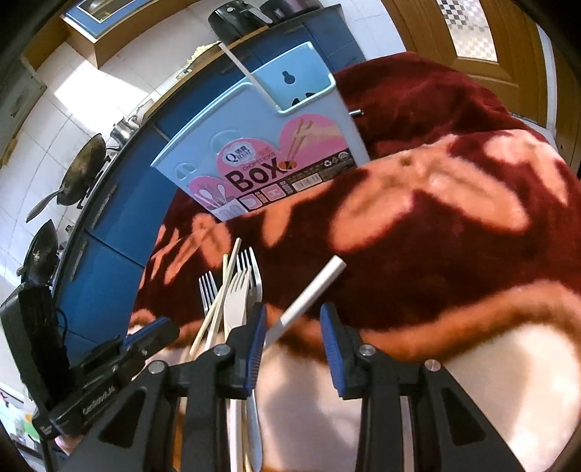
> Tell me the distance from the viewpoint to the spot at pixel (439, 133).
160 mm
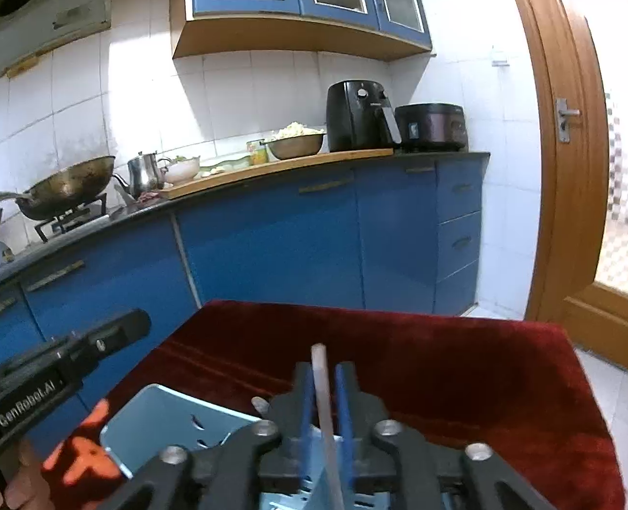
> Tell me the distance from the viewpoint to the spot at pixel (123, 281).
519 mm
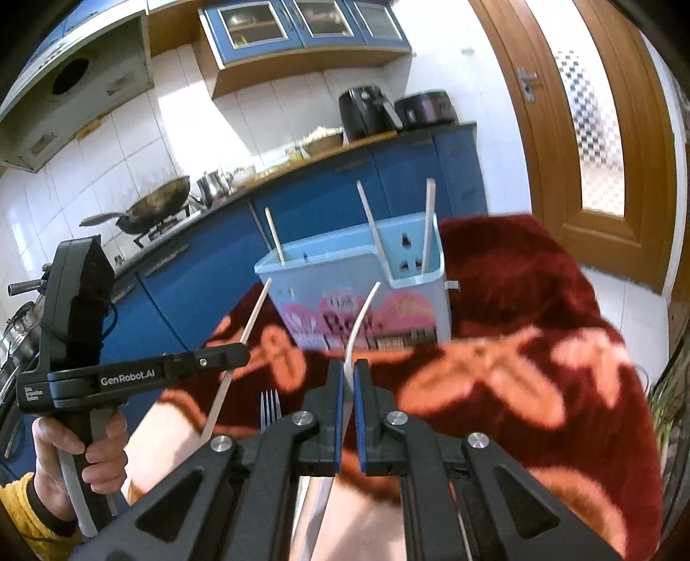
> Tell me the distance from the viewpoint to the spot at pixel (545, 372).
165 mm
